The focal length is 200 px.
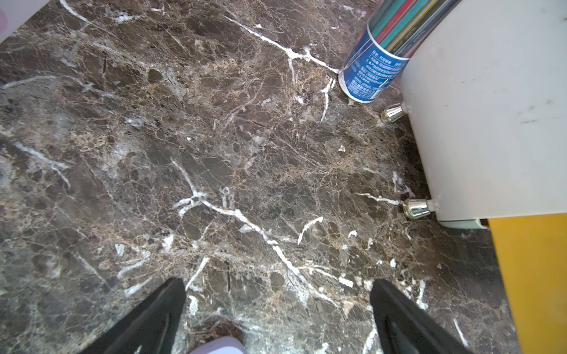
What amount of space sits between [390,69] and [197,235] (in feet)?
0.91

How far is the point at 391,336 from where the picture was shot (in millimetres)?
83

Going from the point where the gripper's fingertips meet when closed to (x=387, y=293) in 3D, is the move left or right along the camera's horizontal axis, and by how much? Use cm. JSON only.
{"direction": "right", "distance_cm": 4.8}

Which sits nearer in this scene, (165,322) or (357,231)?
(165,322)

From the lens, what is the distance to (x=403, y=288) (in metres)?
0.24

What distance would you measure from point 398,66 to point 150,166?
0.29m

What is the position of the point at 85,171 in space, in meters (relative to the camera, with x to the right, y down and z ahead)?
(-0.183, -0.004, 0.189)

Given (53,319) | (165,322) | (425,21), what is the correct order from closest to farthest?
(165,322) → (53,319) → (425,21)

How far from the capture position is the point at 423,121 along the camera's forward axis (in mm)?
214

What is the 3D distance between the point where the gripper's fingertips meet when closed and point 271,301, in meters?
0.13

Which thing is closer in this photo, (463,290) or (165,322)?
(165,322)

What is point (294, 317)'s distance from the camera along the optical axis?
0.666 feet

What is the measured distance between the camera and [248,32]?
0.892ft

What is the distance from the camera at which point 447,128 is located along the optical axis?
0.18m

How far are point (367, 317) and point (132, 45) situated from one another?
39.4 centimetres

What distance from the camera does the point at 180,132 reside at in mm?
219

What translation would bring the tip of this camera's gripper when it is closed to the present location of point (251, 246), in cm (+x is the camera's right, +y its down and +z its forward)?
(-2.7, 1.9, 11.4)

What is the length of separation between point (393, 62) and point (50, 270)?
1.256 feet

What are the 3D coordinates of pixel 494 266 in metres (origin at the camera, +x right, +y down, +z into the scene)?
(0.305, 0.119, 0.278)

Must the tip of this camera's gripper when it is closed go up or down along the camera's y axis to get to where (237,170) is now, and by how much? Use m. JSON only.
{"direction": "up", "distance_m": 0.056}

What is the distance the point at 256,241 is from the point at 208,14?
28.0 cm

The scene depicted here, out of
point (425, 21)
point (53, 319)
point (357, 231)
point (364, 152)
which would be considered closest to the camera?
point (53, 319)

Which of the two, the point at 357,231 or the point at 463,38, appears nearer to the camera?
the point at 463,38

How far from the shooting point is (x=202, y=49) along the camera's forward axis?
250 millimetres

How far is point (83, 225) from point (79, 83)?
0.454 feet

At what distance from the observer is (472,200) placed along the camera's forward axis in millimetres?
169

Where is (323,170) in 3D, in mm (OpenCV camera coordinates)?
(59, -7, 250)
